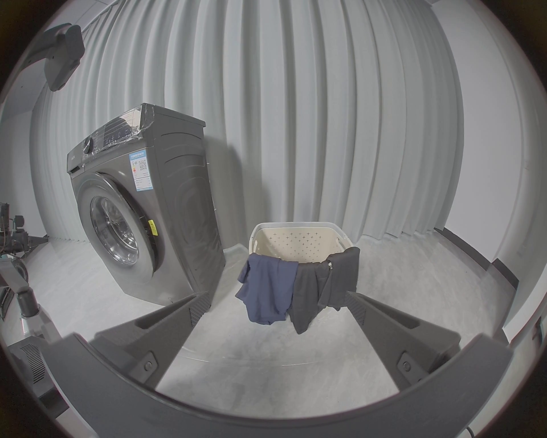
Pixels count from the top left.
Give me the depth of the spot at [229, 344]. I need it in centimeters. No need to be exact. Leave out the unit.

48

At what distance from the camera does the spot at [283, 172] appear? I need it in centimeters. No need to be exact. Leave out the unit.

83

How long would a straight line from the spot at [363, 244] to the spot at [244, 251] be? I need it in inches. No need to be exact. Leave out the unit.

37

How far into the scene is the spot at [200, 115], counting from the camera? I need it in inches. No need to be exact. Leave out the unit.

26

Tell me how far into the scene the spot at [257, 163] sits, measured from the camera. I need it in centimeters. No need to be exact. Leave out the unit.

87

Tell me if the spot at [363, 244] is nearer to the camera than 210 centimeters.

yep

